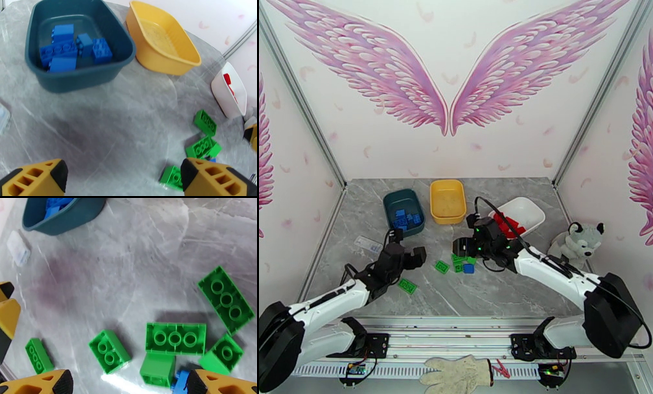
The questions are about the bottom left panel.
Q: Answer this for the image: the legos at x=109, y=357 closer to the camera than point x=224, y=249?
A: No
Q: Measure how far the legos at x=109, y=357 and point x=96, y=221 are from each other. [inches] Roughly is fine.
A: Around 8 in
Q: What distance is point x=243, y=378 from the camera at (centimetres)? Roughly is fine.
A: Around 16 cm
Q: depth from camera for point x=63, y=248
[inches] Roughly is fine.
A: Around 12 in
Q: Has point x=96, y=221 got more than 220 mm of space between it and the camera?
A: Yes
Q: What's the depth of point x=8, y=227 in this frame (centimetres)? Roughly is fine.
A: Around 46 cm
